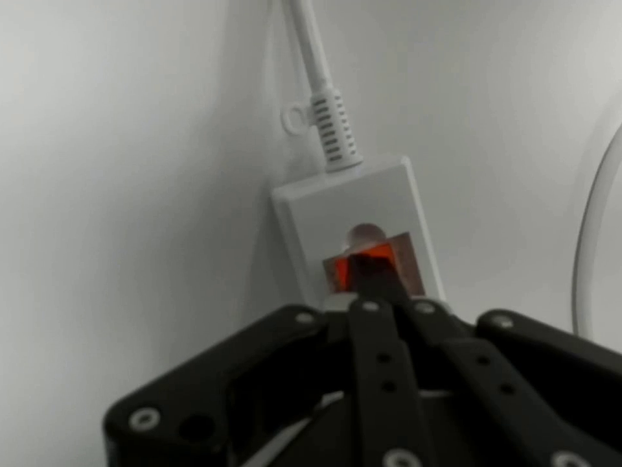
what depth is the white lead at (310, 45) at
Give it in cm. I'd say 18.4 cm.
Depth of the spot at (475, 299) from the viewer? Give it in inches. Roughly 8.7 in from the viewpoint.
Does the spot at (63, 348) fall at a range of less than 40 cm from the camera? yep
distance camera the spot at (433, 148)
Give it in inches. The camera is 8.1 in from the spot at (433, 148).
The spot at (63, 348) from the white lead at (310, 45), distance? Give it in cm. The distance is about 15.8 cm.
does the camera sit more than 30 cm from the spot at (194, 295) nope
